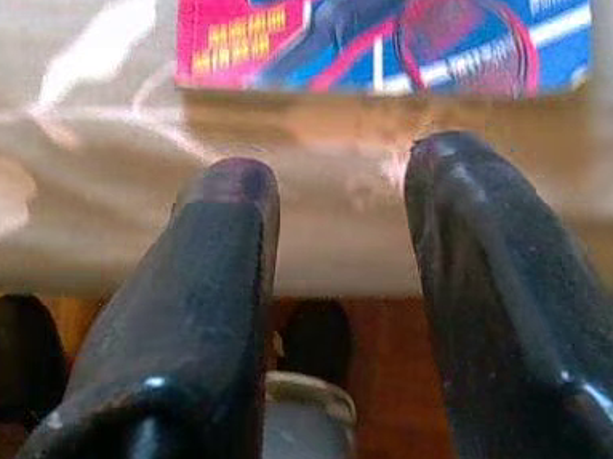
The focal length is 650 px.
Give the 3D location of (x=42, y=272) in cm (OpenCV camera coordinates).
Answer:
(-11.2, 1.8, 27.4)

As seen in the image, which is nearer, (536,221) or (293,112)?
(536,221)

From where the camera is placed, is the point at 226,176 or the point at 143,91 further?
the point at 143,91

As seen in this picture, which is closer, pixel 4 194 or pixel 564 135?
pixel 564 135

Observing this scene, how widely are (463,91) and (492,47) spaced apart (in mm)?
19

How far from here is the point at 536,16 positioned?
0.728 ft

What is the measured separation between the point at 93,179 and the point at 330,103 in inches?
3.93

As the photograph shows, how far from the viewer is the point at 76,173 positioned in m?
0.256

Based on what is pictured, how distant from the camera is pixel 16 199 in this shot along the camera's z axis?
26.4cm

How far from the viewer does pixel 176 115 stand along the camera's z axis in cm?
24.3

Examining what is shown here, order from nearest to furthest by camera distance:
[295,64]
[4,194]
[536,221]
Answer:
[536,221] → [295,64] → [4,194]

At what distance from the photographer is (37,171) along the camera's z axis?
25.8 cm

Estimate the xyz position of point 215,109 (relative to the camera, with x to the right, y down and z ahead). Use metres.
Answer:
(-0.035, -0.045, 0.241)

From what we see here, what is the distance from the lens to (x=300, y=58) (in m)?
0.229

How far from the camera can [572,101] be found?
0.756ft

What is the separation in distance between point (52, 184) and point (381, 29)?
14.4 cm

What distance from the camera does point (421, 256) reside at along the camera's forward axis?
9.8 centimetres

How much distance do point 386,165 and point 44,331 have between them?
1.981 ft

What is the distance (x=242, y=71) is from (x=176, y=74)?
24 millimetres

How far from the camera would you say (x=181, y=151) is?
0.810ft

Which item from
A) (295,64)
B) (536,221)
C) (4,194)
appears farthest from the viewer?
(4,194)

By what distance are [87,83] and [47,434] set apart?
0.664ft

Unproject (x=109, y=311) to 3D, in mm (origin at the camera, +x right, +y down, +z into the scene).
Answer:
(-20, 8, 66)
